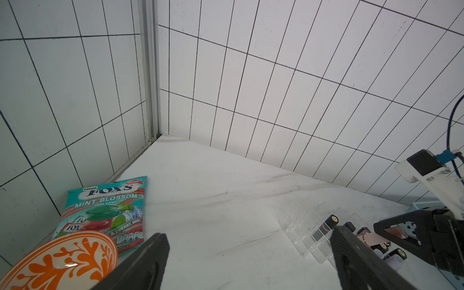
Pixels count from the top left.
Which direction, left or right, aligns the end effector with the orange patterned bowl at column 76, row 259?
left
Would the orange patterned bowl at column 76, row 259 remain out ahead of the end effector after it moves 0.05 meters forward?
yes
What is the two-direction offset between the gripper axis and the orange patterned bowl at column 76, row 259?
0.245 meters to the left, 0.163 meters down
